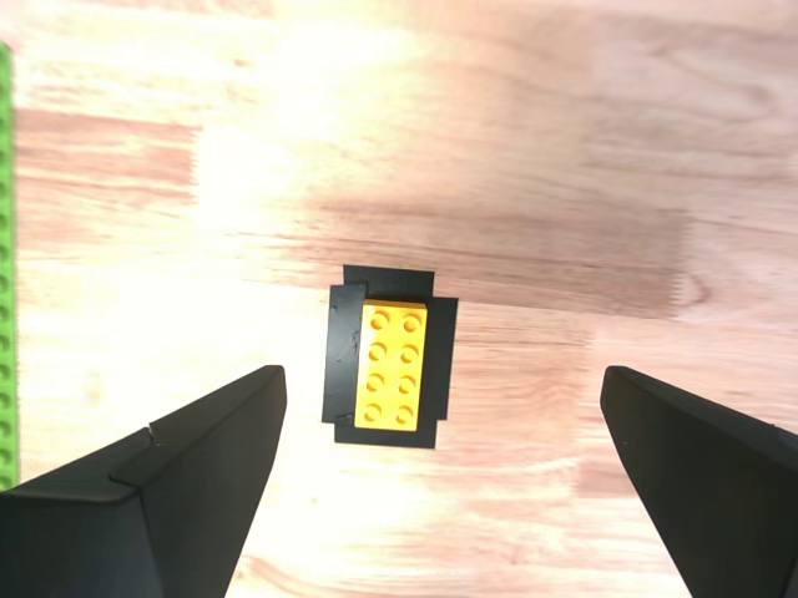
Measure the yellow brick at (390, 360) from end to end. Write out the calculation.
Physical size ≈ 6.7 cm
Edges: (385, 429), (396, 301)
Apparent size = √((396 − 385)² + (429 − 301)²) = 128 px
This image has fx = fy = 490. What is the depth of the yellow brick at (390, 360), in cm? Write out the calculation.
Depth = focal length × physical size / apparent size = 490 × 6.7 / 128 = 25.6 cm
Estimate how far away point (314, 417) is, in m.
0.279
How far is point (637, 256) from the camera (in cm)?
27.2
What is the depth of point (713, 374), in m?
0.284
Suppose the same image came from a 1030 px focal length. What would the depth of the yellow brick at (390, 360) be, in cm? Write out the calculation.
Depth = focal length × physical size / apparent size = 1030 × 6.7 / 128 = 53.9 cm
